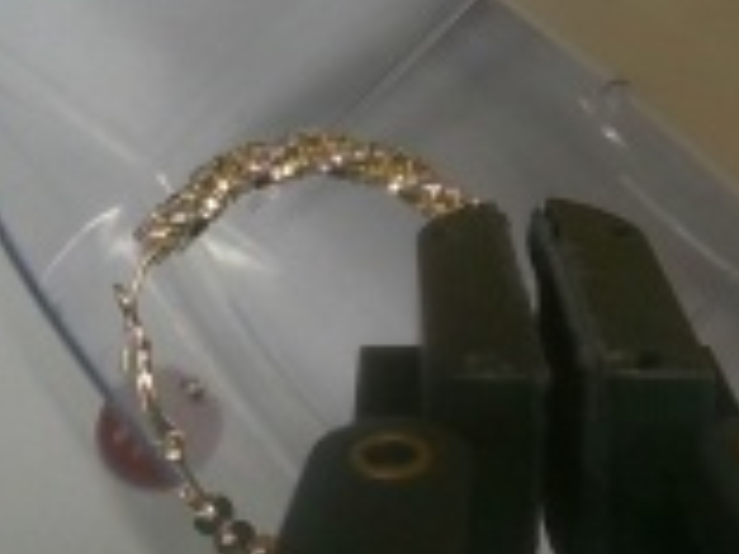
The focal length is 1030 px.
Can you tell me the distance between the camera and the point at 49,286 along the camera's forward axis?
0.680 feet

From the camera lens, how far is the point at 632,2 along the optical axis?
19.5 cm

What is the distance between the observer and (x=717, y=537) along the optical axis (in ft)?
0.216

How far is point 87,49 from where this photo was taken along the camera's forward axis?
231 mm

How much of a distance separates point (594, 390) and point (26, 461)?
0.143 metres

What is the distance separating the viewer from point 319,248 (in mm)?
199

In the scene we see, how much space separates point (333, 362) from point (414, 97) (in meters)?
0.059

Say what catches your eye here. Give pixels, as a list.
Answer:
- gold bracelet (248, 168)
- red knob (135, 447)
- pulled-out clear drawer (45, 168)

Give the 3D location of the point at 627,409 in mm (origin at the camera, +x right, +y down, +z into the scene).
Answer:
(19, 10, 75)

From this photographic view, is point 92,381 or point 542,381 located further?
point 92,381

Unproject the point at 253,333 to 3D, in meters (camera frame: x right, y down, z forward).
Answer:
(-0.021, 0.010, 0.194)

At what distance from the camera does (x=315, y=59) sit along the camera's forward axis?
0.716ft

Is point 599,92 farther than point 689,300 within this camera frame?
Yes

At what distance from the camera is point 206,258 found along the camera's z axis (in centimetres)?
20.2

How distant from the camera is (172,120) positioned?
218 mm

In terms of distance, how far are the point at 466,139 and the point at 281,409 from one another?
0.064 meters

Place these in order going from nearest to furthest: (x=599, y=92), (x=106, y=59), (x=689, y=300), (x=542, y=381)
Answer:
(x=542, y=381)
(x=689, y=300)
(x=599, y=92)
(x=106, y=59)

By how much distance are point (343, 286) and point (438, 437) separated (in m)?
0.120
